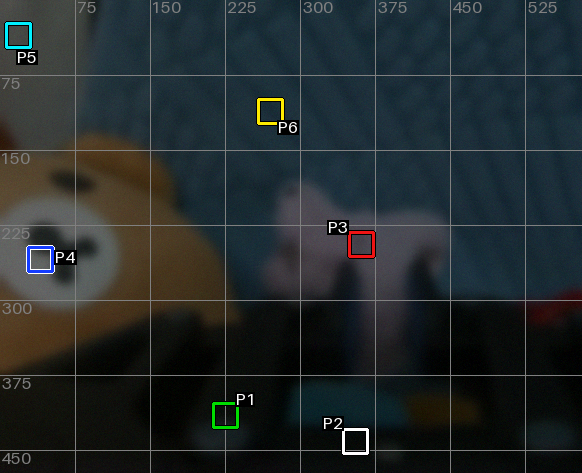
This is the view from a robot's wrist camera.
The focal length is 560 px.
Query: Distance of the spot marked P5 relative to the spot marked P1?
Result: 17.8 cm
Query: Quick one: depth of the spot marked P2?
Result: 6.6 cm
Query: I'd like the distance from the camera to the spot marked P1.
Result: 7.0 cm
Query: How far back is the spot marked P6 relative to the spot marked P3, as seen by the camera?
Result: 4.1 cm
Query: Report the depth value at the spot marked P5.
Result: 18.6 cm
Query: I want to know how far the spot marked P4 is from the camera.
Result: 13.9 cm
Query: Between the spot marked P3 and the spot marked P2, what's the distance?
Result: 8.1 cm
